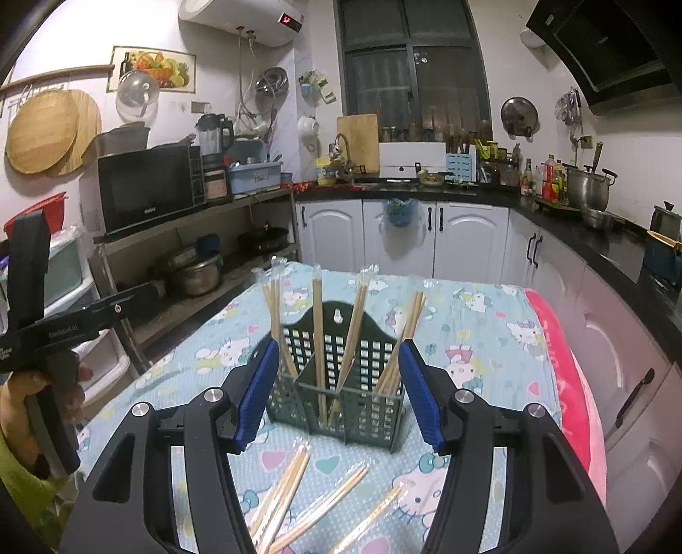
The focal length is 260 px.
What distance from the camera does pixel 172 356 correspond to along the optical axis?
445 millimetres

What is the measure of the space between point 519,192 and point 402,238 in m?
0.90

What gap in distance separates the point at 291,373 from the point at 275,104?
188.7 cm

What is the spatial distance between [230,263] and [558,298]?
58.07 inches

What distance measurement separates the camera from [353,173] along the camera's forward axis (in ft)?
5.83

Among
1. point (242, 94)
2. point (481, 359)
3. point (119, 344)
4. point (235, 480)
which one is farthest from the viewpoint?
point (242, 94)

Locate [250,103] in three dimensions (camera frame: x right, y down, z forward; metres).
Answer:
(-0.618, -1.235, 1.456)

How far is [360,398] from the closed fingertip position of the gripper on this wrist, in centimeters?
13.8

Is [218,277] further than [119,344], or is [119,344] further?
[218,277]

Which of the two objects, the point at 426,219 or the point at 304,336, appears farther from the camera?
the point at 426,219

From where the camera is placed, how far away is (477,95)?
1376 mm

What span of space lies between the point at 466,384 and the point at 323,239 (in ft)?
4.44

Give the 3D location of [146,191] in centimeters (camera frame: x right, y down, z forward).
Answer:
(-65.9, -30.2, 68.2)

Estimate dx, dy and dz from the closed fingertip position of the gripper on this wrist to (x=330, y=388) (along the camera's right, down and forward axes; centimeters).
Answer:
(-1.2, 11.5, 21.3)

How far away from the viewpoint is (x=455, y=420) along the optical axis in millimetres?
66

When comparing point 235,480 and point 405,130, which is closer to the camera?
point 235,480

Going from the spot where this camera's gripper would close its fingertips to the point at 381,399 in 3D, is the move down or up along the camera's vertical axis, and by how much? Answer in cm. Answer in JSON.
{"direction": "down", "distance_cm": 7.8}

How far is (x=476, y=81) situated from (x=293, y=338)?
214.4 cm

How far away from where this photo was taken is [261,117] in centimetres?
157.8

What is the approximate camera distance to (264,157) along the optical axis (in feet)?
4.89

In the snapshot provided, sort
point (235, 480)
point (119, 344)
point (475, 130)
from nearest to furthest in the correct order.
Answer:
point (235, 480) → point (119, 344) → point (475, 130)

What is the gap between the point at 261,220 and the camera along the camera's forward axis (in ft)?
5.52

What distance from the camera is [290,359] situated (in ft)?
1.07

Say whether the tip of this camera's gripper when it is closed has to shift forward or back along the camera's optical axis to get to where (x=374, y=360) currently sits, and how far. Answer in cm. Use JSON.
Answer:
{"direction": "forward", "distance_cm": 17.3}

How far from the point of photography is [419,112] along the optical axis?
1.63m

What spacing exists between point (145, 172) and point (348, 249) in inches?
46.46

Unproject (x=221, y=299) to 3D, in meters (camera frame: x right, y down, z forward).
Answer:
(-0.573, 0.094, 1.186)
